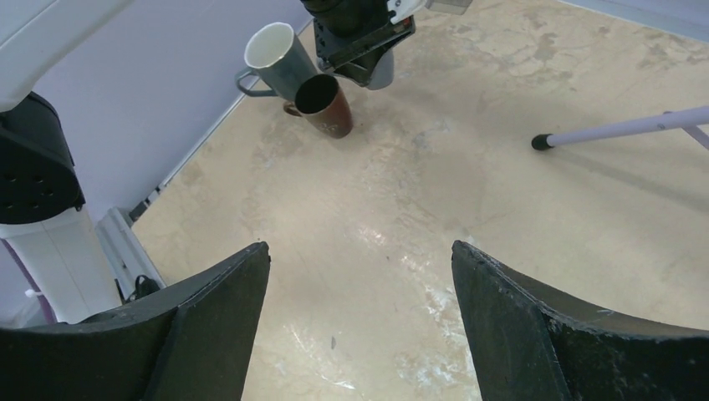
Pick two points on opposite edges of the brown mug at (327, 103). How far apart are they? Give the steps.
Actual size: about 8.3 cm
Endpoints: (299, 88), (351, 117)
Size in the image = sqrt((351 - 299)^2 + (117 - 88)^2) = 60 px
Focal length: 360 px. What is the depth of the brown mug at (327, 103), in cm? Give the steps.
Depth = focal length * actual size / size in the image = 360 * 8.3 / 60 = 49.8 cm
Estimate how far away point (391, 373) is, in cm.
41.6
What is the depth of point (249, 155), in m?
0.61
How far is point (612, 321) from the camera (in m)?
0.07
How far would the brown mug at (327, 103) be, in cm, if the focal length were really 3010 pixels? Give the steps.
Depth = focal length * actual size / size in the image = 3010 * 8.3 / 60 = 416.4 cm
